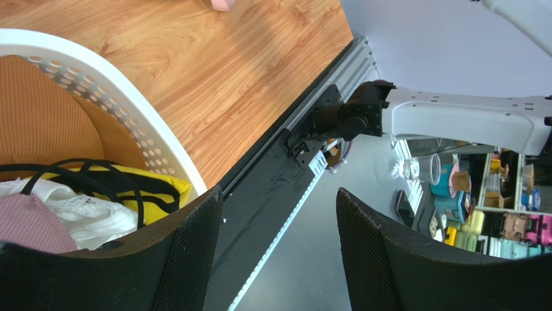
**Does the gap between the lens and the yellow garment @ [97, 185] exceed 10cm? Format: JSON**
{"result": true}

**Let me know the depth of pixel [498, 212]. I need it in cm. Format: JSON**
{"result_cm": 346.8}

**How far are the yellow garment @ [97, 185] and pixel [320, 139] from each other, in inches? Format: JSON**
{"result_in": 15.4}

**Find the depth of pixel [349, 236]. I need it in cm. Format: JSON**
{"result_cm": 12.0}

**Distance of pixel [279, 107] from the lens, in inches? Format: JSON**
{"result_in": 19.0}

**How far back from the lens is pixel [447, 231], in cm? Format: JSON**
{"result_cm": 354.2}

